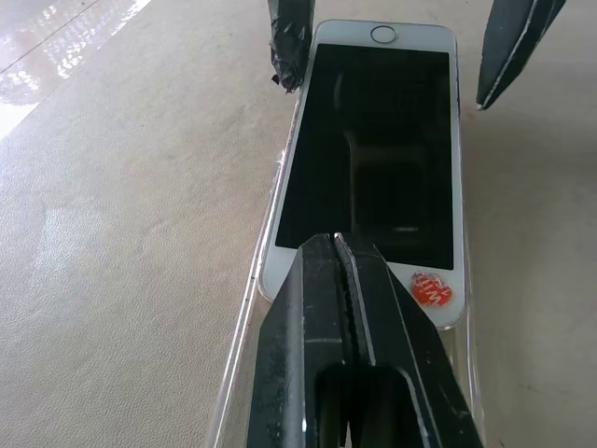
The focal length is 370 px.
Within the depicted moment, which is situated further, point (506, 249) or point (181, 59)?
point (181, 59)

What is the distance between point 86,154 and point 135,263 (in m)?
0.06

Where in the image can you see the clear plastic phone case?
(245,346)

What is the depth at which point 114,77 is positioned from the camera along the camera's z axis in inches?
6.77

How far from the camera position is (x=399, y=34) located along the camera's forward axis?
0.14 metres

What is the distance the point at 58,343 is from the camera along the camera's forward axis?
10.1 centimetres

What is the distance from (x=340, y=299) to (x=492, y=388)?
5.5 cm

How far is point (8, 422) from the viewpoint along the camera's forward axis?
0.09 metres

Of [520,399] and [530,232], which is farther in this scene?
[530,232]

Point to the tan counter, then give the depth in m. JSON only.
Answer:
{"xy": [122, 234], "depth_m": 0.120}

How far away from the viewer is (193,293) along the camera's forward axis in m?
0.11

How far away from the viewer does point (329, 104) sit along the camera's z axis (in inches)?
4.83

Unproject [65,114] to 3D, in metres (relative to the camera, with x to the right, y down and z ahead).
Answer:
(-0.101, -0.048, 0.157)

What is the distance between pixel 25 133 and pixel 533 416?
0.654 feet

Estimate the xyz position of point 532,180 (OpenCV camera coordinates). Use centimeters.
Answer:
(8.0, -1.5, 12.5)

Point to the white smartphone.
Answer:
(374, 148)

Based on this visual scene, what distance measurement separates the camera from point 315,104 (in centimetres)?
12.3

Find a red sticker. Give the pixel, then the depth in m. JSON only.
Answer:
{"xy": [431, 289], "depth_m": 0.094}

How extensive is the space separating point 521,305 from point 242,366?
0.08 meters

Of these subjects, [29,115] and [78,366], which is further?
[29,115]

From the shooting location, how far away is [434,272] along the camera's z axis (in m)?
0.10
